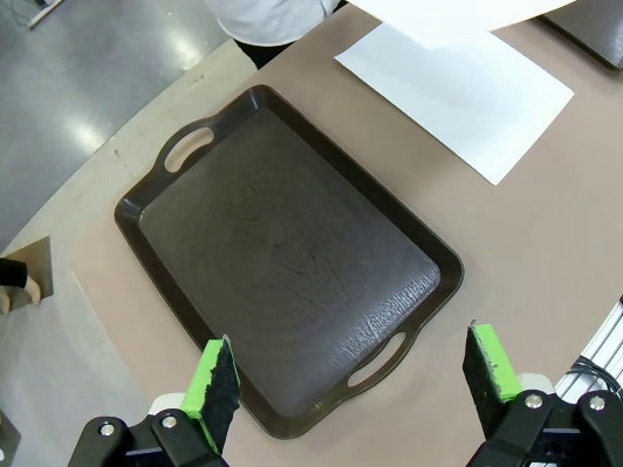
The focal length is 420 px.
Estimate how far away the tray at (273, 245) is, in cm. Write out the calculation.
True size ≈ 29.1 cm
Opposite edges: (195, 340), (364, 170)
Size in pixels = √((364 − 195)² + (340 − 170)²) = 240 px
Distance from the camera = focal length × true size / size in pixels = 420 × 29.1 / 240 = 50.9 cm
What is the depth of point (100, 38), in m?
2.061
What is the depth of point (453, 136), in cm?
54.2
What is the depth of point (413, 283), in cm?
48.0
